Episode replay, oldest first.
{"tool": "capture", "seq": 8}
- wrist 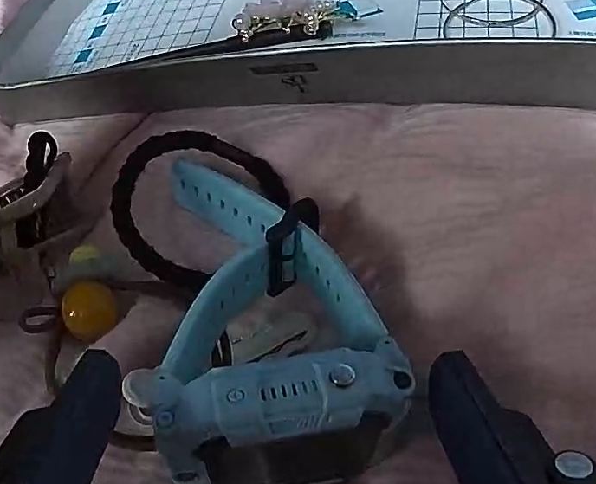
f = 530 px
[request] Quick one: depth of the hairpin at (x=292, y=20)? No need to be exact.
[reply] It's 21 cm away.
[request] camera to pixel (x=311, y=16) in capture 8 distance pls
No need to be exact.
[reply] Roughly 21 cm from the viewpoint.
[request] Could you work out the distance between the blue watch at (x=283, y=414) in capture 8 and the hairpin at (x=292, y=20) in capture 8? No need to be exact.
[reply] I get 17 cm.
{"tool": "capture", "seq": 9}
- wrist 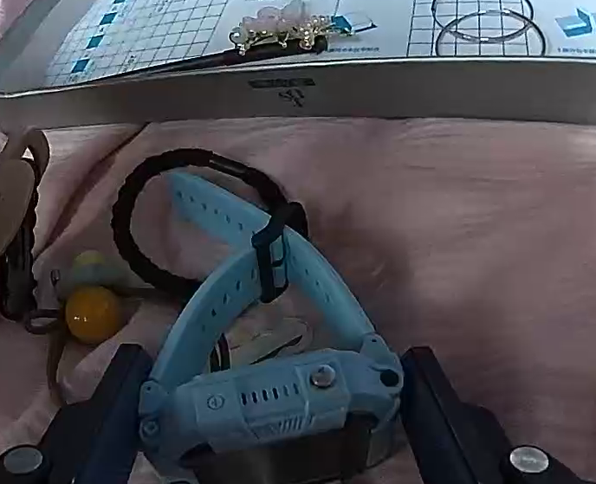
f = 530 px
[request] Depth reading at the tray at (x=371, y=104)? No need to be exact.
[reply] About 18 cm from the camera.
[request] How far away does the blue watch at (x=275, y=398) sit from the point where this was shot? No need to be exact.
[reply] Estimated at 10 cm.
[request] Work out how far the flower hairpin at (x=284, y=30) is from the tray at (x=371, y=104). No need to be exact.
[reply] My estimate is 7 cm.
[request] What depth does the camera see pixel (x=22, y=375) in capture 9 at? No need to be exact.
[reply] Its depth is about 14 cm.
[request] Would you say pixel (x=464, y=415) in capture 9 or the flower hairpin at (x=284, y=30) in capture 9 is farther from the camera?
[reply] The farther one is the flower hairpin at (x=284, y=30) in capture 9.
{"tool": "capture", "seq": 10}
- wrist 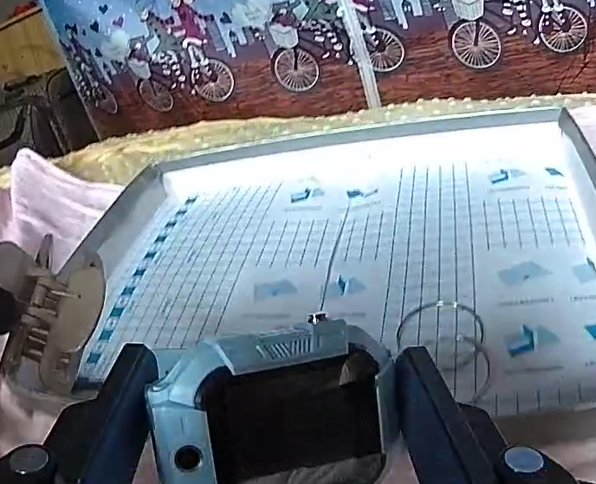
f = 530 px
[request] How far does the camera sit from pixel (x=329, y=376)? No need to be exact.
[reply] I'd say 10 cm.
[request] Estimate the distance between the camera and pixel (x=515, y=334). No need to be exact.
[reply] 24 cm or so.
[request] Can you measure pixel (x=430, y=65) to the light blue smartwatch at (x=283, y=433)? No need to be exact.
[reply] Estimated: 97 cm.
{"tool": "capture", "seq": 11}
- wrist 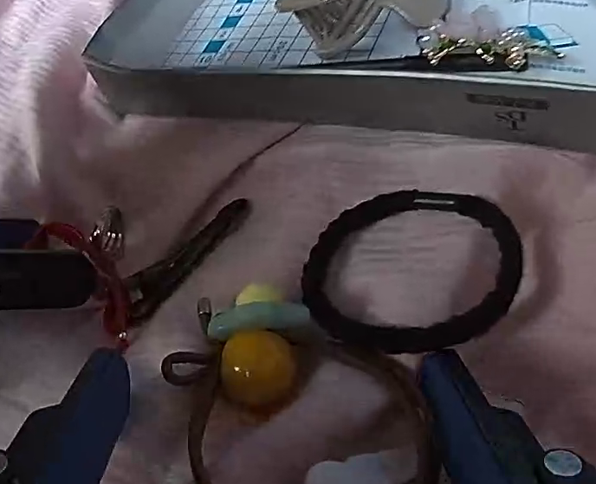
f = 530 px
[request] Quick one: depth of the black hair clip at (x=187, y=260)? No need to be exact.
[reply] The black hair clip at (x=187, y=260) sits about 16 cm away.
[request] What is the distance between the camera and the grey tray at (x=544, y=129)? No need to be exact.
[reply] About 14 cm from the camera.
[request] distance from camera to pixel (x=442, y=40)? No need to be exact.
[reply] Somewhere near 17 cm.
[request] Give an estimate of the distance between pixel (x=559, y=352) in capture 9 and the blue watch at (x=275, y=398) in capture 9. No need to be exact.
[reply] approx 7 cm
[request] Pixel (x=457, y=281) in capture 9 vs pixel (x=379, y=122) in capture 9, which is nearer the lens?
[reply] Pixel (x=457, y=281) in capture 9 is nearer the lens.
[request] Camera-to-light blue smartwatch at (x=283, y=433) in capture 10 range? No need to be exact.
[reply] Somewhere near 10 cm.
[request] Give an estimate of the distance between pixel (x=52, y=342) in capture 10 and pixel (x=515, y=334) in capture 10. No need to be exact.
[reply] It comes to 21 cm.
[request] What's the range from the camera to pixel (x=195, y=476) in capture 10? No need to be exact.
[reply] About 9 cm from the camera.
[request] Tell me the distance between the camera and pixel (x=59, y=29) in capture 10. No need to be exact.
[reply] 116 cm or so.
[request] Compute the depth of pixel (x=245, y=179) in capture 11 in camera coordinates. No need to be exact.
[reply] Depth: 18 cm.
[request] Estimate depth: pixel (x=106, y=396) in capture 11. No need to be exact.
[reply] Roughly 10 cm from the viewpoint.
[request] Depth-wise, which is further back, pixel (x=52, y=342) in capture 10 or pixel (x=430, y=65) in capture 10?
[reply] That would be pixel (x=430, y=65) in capture 10.
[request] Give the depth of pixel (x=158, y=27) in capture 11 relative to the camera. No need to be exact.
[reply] 25 cm.
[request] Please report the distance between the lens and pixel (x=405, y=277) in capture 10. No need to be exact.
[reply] Estimated at 30 cm.
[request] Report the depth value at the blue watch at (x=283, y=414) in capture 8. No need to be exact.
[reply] The blue watch at (x=283, y=414) in capture 8 sits about 9 cm away.
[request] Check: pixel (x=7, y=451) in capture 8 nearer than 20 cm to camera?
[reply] Yep.
